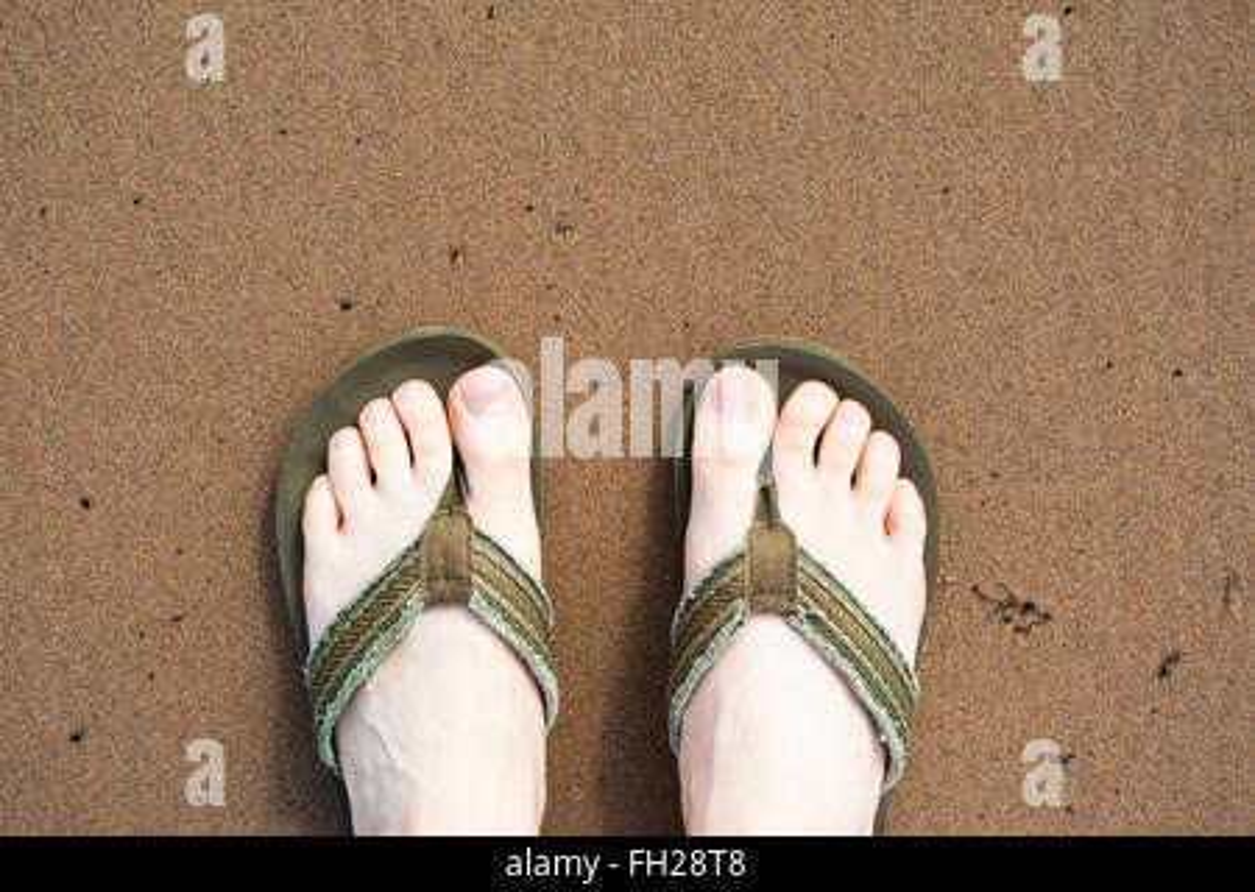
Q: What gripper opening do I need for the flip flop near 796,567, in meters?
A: 0.100
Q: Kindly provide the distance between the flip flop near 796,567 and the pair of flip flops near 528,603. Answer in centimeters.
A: 10.7
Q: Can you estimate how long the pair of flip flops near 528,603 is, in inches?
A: 10.2
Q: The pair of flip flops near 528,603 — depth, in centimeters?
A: 59.0
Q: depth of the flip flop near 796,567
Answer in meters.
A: 0.591
